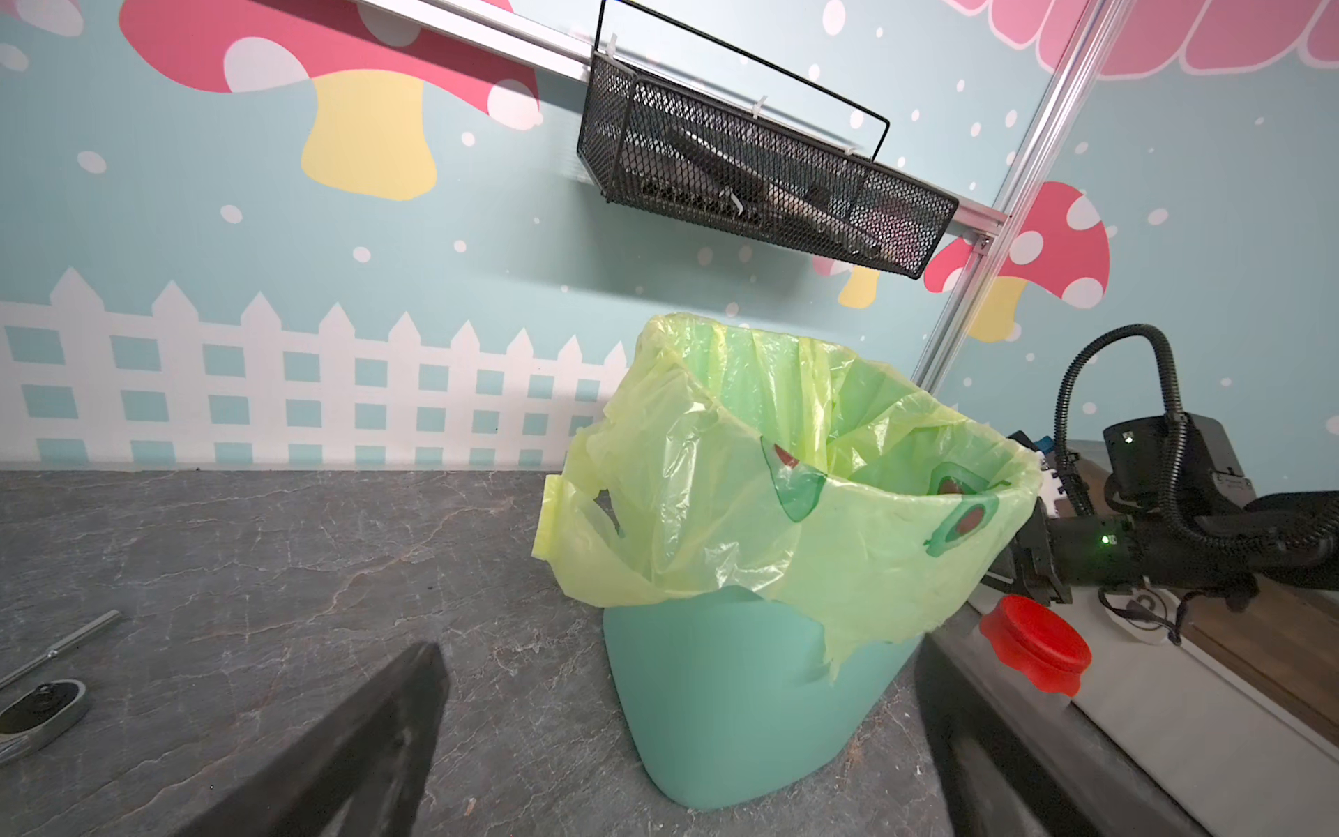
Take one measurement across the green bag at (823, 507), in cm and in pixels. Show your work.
Real size: about 23.2 cm
Opposite edges: (577, 434), (992, 558)
Apparent size = sqrt((992 - 577)^2 + (558 - 434)^2) = 433 px
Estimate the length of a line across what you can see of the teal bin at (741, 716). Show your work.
Real size: about 18.0 cm
Opposite edges: (625, 714), (901, 667)
Apparent size = sqrt((901 - 625)^2 + (714 - 667)^2) = 280 px
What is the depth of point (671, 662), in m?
0.265
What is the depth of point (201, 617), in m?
0.331
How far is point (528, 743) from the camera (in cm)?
31.8
